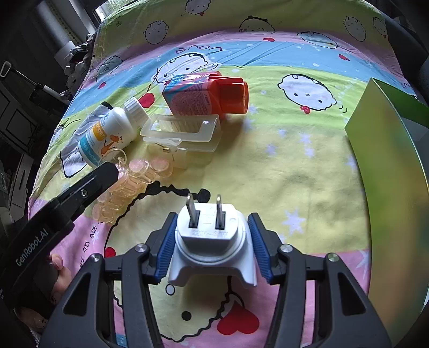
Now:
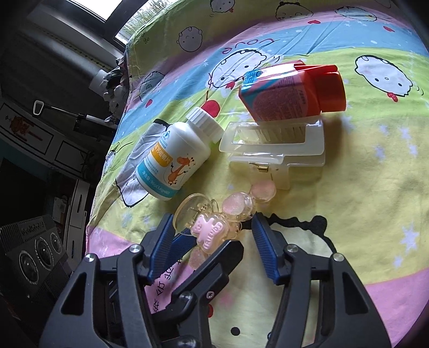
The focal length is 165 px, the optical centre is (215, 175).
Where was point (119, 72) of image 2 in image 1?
[86, 48]
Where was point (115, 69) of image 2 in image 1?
[83, 45]
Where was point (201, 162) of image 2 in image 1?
[128, 141]
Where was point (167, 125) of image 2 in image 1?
[111, 108]
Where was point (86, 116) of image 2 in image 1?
[44, 87]
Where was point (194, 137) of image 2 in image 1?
[126, 121]
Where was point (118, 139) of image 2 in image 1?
[68, 114]
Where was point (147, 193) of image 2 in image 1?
[84, 165]
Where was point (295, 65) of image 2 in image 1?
[210, 75]
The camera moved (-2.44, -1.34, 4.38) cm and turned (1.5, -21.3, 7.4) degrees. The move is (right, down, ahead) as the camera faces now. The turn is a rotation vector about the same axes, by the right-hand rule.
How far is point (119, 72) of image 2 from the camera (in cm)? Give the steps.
Same point in image 1: (86, 48)
Lens distortion: too large to triangulate
Estimated depth ≈ 53.8 cm
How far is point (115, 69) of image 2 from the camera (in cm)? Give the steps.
Same point in image 1: (83, 45)
Lens distortion: too large to triangulate
Estimated depth ≈ 52.4 cm
